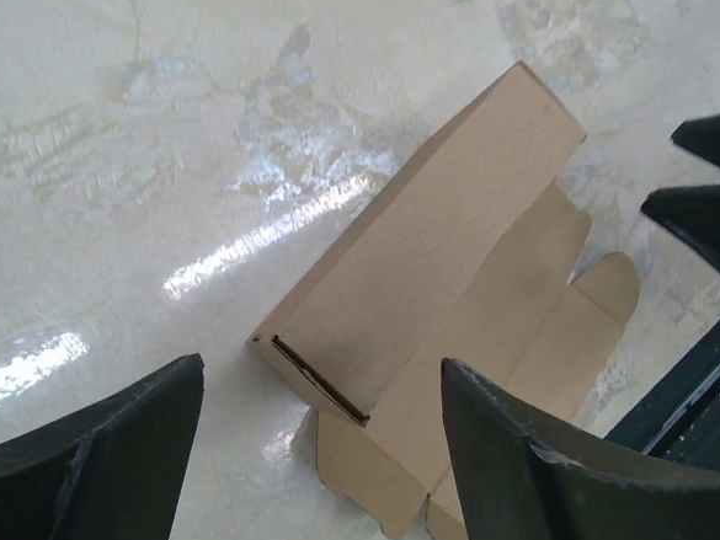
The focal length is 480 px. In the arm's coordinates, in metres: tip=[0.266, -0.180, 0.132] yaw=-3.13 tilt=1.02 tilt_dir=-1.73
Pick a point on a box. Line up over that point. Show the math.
Box: at (437, 271)
Spot straight below the gripper: (298, 364)
Error right in the picture ~ 0.058 m
Error up in the picture ~ 0.039 m
Picture right, in the arm's axes = (cos(yaw), sin(yaw)) = (cos(-3.13), sin(-3.13)) = (-1.000, -0.012)
Picture up, in the arm's axes = (-sin(yaw), cos(yaw)) = (0.012, -1.000)
Move = error right * picture right + error up * picture up = 0.058 * (-1.000, -0.012) + 0.039 * (0.012, -1.000) = (-0.058, -0.040) m
Goal = tip + move = (0.266, -0.180) + (-0.058, -0.040) = (0.208, -0.220) m
Distance to move = sqrt((-0.058)**2 + (-0.040)**2) = 0.070 m
Lined up already (within 0.02 m)? 0.070 >= 0.02, so no
